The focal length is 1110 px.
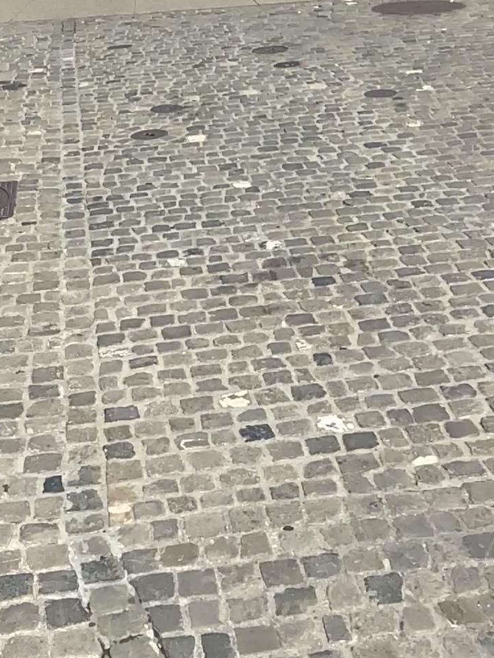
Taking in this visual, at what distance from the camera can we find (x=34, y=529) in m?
2.69

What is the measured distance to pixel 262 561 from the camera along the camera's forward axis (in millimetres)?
2551

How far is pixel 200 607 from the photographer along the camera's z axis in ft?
7.93

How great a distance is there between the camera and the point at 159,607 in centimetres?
242
